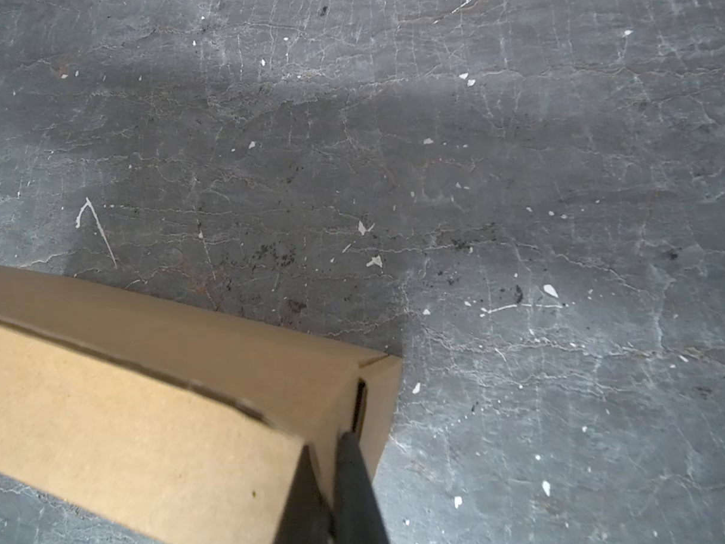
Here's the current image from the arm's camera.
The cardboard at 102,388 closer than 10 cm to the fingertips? Yep
